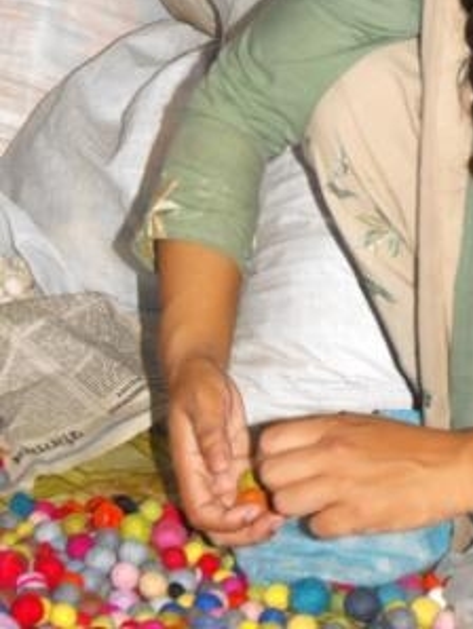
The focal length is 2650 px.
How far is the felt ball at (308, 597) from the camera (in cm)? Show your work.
Opposite edges: (290, 597), (330, 597)
Physical span ≈ 2.9 cm
Apparent span = 330 − 290 = 40 px
Depth = focal length × physical span / apparent span = 2650 × 2.9 / 40 = 192.1 cm
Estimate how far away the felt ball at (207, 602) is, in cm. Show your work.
Opposite edges: (194, 601), (224, 601)
Physical span ≈ 2.2 cm
Apparent span = 224 − 194 = 30 px
Depth = focal length × physical span / apparent span = 2650 × 2.2 / 30 = 194.3 cm
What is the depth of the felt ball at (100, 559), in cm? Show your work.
Opposite edges: (87, 554), (115, 563)
Physical span ≈ 2.2 cm
Apparent span = √((115 − 87)² + (563 − 554)²) = 29 px
Depth = focal length × physical span / apparent span = 2650 × 2.2 / 29 = 201.0 cm
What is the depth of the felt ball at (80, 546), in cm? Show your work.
Opposite edges: (66, 545), (93, 545)
Physical span ≈ 2.1 cm
Apparent span = 93 − 66 = 27 px
Depth = focal length × physical span / apparent span = 2650 × 2.1 / 27 = 206.1 cm
